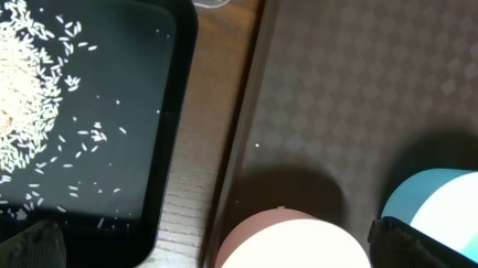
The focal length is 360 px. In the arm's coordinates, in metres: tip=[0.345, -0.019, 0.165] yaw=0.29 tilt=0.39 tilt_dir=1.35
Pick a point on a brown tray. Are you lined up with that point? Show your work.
Brown tray: at (364, 105)
Going straight down, the gripper lands at: (167, 130)
Offset right in the image ≈ 0.158 m
Offset up in the image ≈ 0.016 m
Image right, in the arm's axes = (cos(yaw), sin(yaw)) = (cos(0.29), sin(0.29)) = (0.958, 0.286)
Image up, in the arm's axes = (-sin(yaw), cos(yaw)) = (-0.286, 0.958)
Move = offset right * image right + offset up * image up = 0.158 * (0.958, 0.286) + 0.016 * (-0.286, 0.958) = (0.147, 0.061) m
New position = tip + move = (0.345, -0.019) + (0.147, 0.061) = (0.492, 0.042) m
Distance to move = sqrt(0.147^2 + 0.061^2) = 0.159 m
Lined up (within 0.02 m)? 0.159 >= 0.02, so no
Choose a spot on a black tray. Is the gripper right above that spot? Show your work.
Black tray: at (139, 18)
Going straight down, the gripper lands at: (167, 130)
Offset right in the image ≈ -0.018 m
Offset up in the image ≈ 0.079 m
Image right, in the arm's axes = (cos(yaw), sin(yaw)) = (cos(0.29), sin(0.29)) = (0.958, 0.286)
Image up, in the arm's axes = (-sin(yaw), cos(yaw)) = (-0.286, 0.958)
Move = offset right * image right + offset up * image up = -0.018 * (0.958, 0.286) + 0.079 * (-0.286, 0.958) = (-0.040, 0.071) m
New position = tip + move = (0.345, -0.019) + (-0.040, 0.071) = (0.305, 0.052) m
Distance to move = sqrt((-0.040)^2 + 0.071^2) = 0.081 m
Lined up (within 0.02 m)? 0.081 >= 0.02, so no
